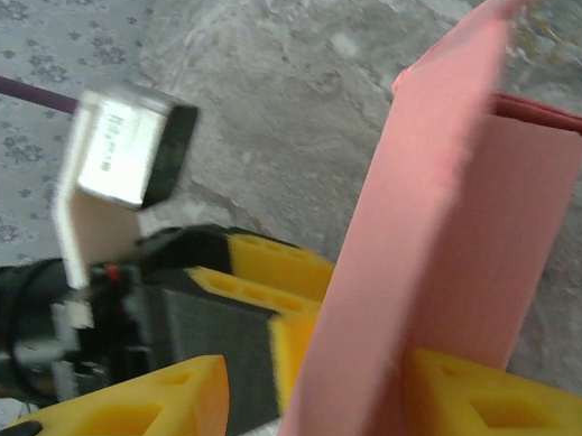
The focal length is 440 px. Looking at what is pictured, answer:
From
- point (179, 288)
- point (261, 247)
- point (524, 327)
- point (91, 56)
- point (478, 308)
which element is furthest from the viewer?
point (91, 56)

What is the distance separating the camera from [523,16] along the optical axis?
0.193 meters

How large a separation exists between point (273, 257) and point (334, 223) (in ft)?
0.214

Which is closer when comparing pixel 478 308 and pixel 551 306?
pixel 478 308

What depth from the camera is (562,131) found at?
88 millimetres

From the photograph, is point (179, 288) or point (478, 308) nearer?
point (478, 308)

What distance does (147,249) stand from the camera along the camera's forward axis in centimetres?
17.9

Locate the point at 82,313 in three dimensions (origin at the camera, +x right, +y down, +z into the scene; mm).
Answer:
(-67, 31, 144)

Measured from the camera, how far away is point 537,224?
9.0 centimetres

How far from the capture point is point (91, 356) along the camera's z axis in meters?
0.148

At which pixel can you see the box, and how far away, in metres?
(454, 252), 0.088 metres

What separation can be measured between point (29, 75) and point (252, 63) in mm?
379

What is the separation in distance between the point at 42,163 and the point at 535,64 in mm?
613

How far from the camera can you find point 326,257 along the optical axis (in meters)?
0.256

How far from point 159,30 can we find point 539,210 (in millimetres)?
598

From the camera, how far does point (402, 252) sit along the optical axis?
0.254 feet

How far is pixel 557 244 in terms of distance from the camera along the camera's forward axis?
0.163 metres

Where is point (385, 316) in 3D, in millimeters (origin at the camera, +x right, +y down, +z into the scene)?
(17, 18, 78)
